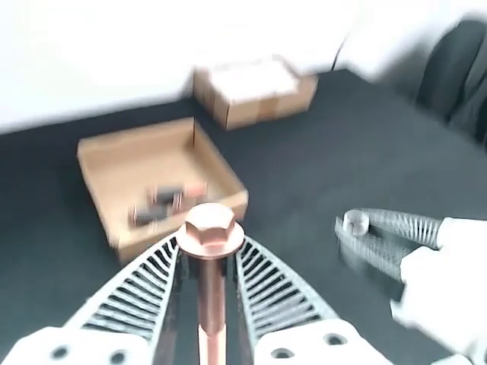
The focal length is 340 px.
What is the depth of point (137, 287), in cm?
9.4
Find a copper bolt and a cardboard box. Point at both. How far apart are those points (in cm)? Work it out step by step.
Copper bolt: pixel (211, 228), depth ≈ 10.4 cm
Cardboard box: pixel (122, 163), depth ≈ 47.9 cm
Offset in the image plane ≈ 15.4 cm
Depth offset = 47.9 - 10.4 = 37.5 cm
Total distance = √(offset in the image plane² + depth offset²) = √(15.4² + 37.5²) = 40.5 cm
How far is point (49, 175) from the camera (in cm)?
43.4
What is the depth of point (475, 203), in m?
0.60
